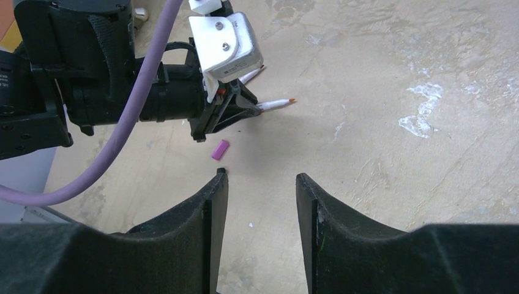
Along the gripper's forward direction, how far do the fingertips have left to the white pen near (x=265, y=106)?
Approximately 19.4 centimetres
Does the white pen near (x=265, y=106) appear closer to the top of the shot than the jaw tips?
Yes
